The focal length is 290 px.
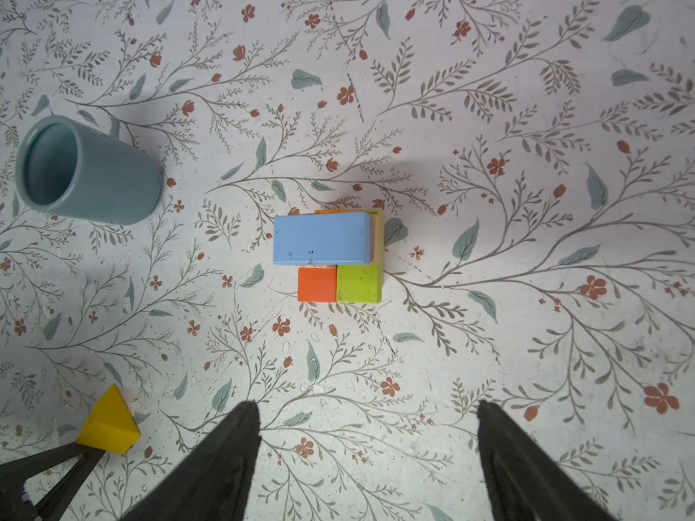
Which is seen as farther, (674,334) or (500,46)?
(500,46)

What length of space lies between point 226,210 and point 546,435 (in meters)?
0.317

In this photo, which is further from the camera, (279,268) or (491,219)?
(279,268)

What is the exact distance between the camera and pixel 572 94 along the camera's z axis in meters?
0.204

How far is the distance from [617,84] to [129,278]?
0.462m

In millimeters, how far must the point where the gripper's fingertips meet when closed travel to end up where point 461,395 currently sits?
152

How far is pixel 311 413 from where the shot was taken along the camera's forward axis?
25.1cm

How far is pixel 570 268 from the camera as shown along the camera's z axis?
0.198 m

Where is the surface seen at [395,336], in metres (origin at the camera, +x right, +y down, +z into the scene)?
(0.040, 0.057, 0.234)

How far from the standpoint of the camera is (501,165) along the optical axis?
0.216m

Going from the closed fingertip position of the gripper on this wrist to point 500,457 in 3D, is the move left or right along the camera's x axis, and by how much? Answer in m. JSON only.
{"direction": "right", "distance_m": 0.036}

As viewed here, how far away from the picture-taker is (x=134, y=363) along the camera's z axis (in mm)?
311

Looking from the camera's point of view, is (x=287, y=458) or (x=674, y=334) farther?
(x=287, y=458)

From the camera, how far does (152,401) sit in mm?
301

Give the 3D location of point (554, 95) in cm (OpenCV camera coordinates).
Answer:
(15.8, -11.8, 20.8)

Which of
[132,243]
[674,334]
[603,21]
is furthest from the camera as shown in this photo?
[132,243]

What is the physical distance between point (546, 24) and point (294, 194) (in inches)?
9.45

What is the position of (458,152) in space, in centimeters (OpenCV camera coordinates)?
(9.0, -8.2, 22.7)

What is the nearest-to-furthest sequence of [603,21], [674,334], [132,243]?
[674,334]
[603,21]
[132,243]

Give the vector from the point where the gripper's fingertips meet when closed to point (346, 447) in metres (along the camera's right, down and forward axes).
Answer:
(-0.006, 0.094, 0.145)

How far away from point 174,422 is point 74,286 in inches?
7.35

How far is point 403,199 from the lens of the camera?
0.782ft

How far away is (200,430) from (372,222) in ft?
0.814

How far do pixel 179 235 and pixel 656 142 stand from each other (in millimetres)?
406

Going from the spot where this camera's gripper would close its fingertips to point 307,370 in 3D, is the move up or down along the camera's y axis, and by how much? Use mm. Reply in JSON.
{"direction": "down", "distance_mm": 39}

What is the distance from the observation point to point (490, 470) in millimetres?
84

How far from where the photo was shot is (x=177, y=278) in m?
0.302
